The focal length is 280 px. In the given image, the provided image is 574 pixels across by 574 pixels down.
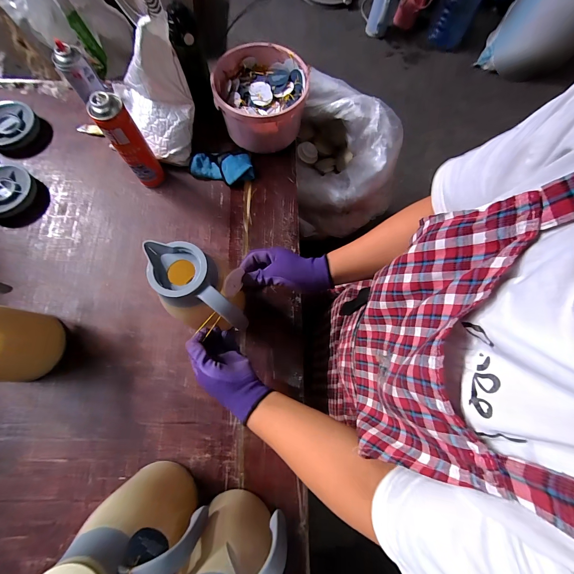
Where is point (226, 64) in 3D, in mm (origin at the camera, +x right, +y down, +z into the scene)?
(-149, -544, 683)

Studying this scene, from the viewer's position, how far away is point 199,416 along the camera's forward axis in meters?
0.565

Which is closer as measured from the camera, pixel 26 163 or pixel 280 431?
pixel 280 431

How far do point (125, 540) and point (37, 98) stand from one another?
45.12 inches

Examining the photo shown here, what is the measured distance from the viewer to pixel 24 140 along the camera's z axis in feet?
2.511

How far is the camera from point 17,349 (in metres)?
0.516

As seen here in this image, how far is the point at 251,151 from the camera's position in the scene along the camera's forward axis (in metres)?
0.733

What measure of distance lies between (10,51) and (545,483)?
5.306 feet

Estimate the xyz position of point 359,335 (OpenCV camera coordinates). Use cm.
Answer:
(9.6, 6.5, 36.9)

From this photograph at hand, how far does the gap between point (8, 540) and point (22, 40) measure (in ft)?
4.849

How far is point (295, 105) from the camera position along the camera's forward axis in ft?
2.023

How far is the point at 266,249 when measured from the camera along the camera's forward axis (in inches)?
18.09

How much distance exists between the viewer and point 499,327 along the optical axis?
0.629 feet

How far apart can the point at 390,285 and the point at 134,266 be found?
1.903 feet

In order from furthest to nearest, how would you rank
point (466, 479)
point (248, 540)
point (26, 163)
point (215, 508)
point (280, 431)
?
point (26, 163)
point (215, 508)
point (248, 540)
point (280, 431)
point (466, 479)

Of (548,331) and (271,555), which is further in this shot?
(271,555)

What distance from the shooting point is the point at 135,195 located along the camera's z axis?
71.5 cm

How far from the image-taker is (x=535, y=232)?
0.193 m

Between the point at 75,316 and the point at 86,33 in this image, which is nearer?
the point at 75,316

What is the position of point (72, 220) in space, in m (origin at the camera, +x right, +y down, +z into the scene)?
(-0.533, -0.166, 0.693)

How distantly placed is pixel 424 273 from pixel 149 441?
58.2 cm

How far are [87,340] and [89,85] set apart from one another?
0.623 m

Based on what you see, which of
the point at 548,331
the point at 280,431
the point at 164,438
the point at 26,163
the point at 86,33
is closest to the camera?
the point at 548,331
